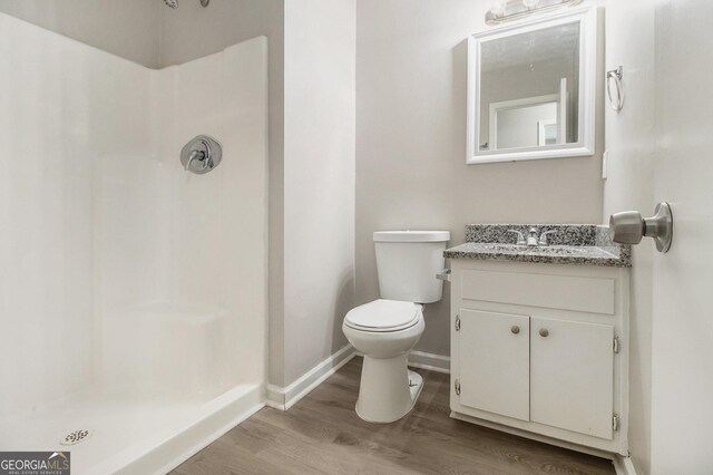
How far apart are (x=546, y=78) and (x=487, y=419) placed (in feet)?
5.61

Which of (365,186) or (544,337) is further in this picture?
(365,186)

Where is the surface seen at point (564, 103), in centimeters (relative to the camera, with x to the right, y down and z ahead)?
(107, -69, 174)

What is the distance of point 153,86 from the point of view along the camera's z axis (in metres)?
2.07

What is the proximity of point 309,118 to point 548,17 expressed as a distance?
135 cm

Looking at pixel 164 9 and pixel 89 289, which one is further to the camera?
pixel 164 9

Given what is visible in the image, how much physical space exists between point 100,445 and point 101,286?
83 cm

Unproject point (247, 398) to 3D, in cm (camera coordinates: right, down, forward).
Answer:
(-51, 76, 160)

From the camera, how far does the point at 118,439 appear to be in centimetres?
139

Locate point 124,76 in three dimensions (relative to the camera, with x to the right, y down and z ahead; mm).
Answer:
(-1328, -921, 1929)

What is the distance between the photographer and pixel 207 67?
1863 mm

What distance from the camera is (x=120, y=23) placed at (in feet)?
6.67

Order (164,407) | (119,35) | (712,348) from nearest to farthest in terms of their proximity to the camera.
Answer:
(712,348) → (164,407) → (119,35)

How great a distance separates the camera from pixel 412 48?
209cm

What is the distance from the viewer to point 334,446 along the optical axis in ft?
4.50

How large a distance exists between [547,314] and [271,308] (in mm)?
1229

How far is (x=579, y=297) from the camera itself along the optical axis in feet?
4.13

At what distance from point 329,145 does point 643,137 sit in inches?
57.0

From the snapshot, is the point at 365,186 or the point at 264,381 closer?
the point at 264,381

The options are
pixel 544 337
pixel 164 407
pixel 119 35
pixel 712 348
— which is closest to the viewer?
pixel 712 348

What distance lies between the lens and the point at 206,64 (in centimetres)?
187

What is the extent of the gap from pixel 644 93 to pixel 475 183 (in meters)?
0.95

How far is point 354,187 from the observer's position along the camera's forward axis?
7.50 ft
